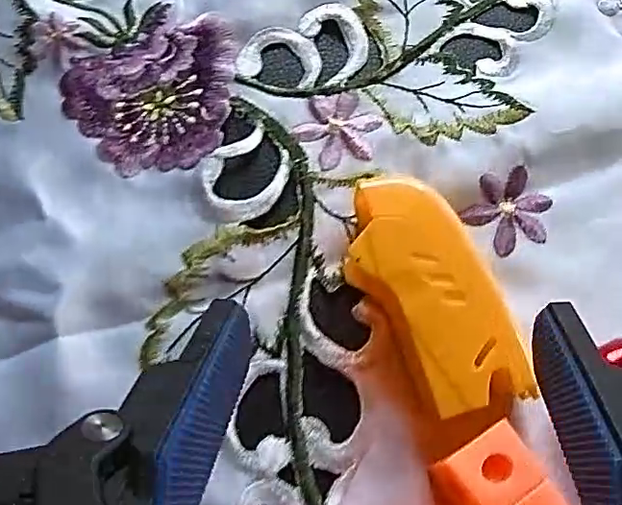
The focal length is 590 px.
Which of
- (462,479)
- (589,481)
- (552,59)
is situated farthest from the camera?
(552,59)

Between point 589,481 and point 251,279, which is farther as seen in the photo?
point 251,279

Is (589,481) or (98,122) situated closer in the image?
(589,481)

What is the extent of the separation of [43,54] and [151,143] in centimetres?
5.9

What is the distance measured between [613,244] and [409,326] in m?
0.080

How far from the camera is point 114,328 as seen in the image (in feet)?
0.536

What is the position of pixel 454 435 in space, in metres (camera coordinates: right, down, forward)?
(0.037, 0.051, 0.153)

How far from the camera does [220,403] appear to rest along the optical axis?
10.8 centimetres

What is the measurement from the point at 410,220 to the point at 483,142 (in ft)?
0.170

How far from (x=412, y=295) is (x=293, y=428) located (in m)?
0.049

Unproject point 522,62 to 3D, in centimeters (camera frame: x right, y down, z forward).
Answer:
(7.5, -6.6, 19.2)

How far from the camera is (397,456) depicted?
0.504 ft

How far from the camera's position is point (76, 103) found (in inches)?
7.35

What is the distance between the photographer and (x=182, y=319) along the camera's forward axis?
16.6cm

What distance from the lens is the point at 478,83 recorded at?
18.9cm

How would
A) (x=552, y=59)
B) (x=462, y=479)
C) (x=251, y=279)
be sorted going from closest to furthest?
(x=462, y=479), (x=251, y=279), (x=552, y=59)

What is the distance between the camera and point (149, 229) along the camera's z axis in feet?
0.568

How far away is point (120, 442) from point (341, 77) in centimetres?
14.5

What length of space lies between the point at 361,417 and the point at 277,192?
70mm

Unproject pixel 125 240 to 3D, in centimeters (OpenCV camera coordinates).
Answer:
(-5.6, -0.2, 17.2)

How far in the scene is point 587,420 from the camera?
0.086 m

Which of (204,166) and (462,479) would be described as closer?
(462,479)

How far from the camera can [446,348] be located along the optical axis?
0.141m
